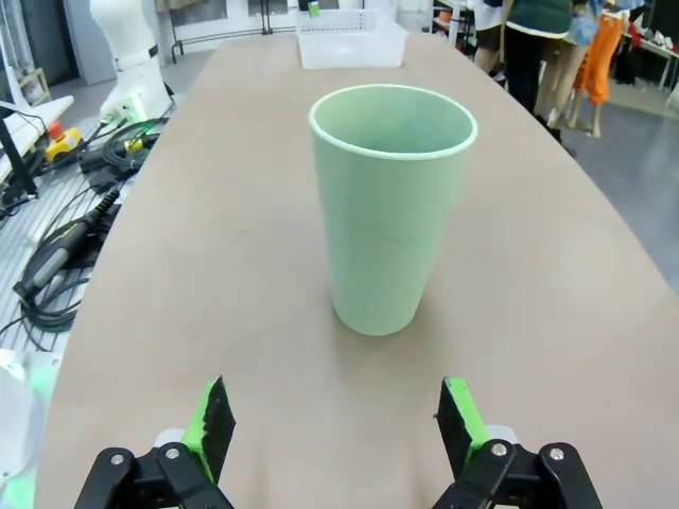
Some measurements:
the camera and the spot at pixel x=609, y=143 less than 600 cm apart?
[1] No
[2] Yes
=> [2]
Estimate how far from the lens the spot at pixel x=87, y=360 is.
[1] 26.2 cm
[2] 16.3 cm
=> [1]
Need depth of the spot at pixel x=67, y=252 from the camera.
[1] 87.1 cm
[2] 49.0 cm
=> [2]
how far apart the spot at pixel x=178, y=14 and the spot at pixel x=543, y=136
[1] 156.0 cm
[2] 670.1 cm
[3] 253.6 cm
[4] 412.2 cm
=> [4]
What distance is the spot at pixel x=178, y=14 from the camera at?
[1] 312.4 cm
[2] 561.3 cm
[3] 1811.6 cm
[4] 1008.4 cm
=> [1]
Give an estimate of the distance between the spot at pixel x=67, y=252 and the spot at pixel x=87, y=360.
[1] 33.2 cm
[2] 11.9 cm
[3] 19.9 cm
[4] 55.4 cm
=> [1]
